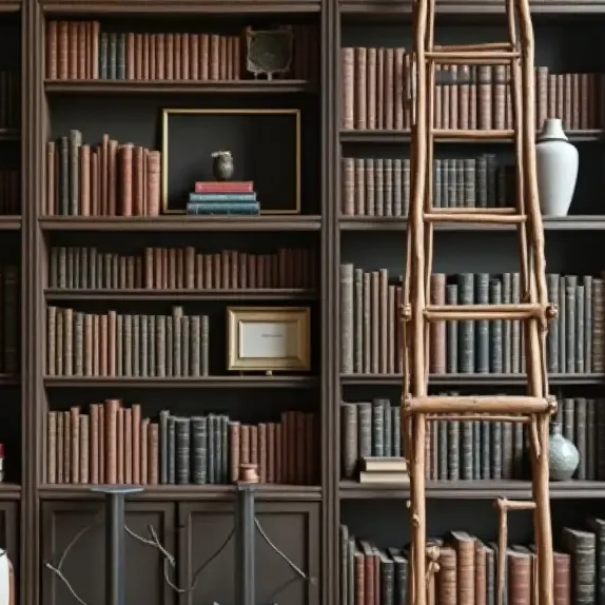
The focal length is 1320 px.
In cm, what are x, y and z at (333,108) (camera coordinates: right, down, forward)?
(10, -63, 422)

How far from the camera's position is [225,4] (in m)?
4.20

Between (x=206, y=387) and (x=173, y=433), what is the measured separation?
0.18 metres

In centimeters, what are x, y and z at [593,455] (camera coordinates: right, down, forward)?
(95, 50, 439)

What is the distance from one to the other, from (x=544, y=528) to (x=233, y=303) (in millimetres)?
1249

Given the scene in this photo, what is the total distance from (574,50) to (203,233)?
4.71 feet

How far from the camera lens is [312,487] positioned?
14.0 feet

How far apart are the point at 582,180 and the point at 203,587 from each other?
6.14ft

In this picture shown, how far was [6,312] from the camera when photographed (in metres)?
4.29

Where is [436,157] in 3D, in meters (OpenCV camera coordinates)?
(0.46, -0.49, 4.49)

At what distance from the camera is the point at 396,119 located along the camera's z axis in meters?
4.30

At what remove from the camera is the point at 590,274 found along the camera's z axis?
180 inches

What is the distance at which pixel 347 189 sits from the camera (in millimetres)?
4285

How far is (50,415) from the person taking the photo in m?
4.28

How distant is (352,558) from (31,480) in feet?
3.47

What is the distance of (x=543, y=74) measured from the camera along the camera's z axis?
4.31 metres

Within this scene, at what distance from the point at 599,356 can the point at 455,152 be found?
83cm

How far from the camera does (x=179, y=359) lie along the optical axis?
4325mm
